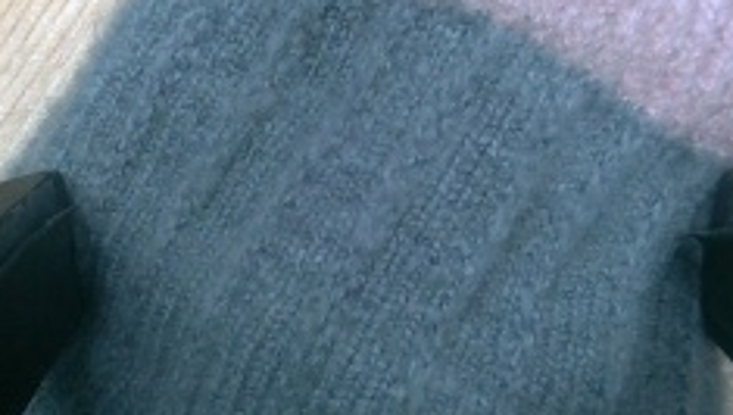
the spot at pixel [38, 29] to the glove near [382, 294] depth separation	2.3 cm
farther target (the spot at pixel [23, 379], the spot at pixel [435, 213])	the spot at pixel [435, 213]
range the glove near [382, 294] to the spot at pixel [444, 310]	0.9 cm
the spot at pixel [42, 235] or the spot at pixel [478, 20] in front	the spot at pixel [42, 235]
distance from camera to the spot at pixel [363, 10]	10.2 cm
